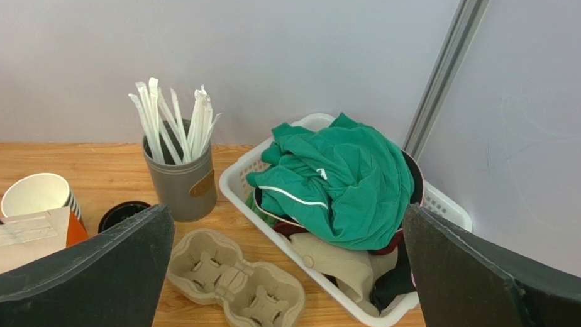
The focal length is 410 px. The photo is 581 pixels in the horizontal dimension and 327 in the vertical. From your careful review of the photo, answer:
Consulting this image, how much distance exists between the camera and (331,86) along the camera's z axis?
0.749 metres

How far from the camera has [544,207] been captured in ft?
1.617

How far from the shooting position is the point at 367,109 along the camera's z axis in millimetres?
795

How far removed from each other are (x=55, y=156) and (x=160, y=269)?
0.793 m

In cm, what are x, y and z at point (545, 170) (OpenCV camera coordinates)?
(30.9, 0.9, 48.9)

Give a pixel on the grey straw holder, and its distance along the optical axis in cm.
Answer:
(173, 191), 65.5 cm

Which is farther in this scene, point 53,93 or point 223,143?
point 223,143

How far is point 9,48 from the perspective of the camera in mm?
662

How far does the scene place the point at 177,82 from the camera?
728mm

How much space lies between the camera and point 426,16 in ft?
2.127

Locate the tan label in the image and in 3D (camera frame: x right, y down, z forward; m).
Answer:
[200,187], at (-0.148, 0.039, 0.672)

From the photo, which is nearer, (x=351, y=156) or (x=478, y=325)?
(x=478, y=325)

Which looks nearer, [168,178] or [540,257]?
[540,257]

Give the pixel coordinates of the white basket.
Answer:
(441, 211)

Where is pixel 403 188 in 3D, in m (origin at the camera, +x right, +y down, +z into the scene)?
(0.166, 0.036, 0.594)

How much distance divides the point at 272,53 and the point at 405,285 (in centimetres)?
42.6

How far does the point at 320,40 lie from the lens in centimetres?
67.5

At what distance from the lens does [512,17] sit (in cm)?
54.2

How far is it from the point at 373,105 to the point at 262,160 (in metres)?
0.260

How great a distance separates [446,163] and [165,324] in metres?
0.548
